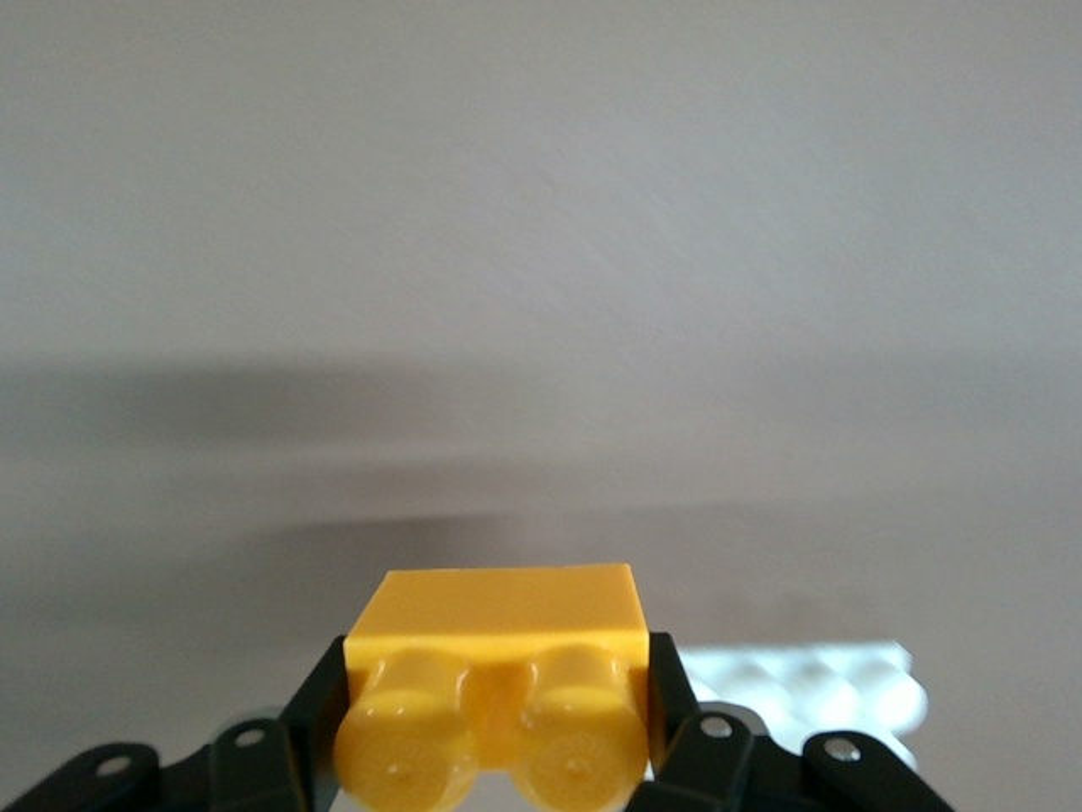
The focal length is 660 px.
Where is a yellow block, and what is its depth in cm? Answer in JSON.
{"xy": [486, 669], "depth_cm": 13.1}
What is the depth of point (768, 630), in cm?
28.9
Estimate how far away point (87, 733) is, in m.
0.250
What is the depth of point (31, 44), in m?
0.213
